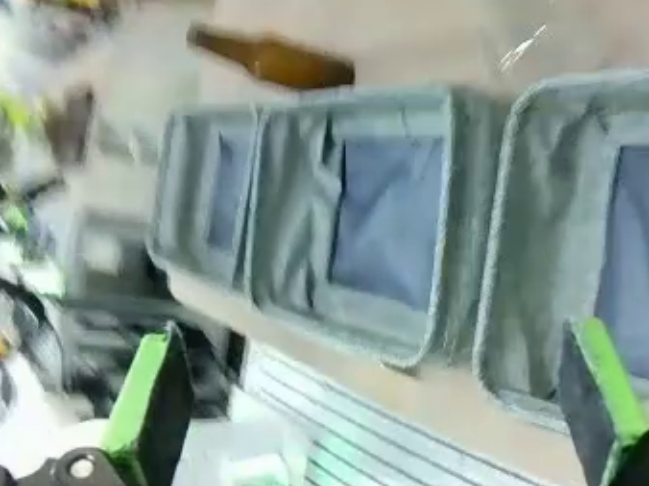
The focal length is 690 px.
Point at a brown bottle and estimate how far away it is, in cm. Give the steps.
Pixel: (267, 58)
Edge pixels: (188, 31), (345, 84)
Apparent span = sqrt((345 - 188)**2 + (84 - 31)**2) = 166 px
Real span ~ 18.3 cm
Depth = focal length * real span / apparent span = 690 * 18.3 / 166 = 76.1 cm
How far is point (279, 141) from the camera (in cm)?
73.6
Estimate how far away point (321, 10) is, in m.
0.867
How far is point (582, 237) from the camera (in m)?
0.491
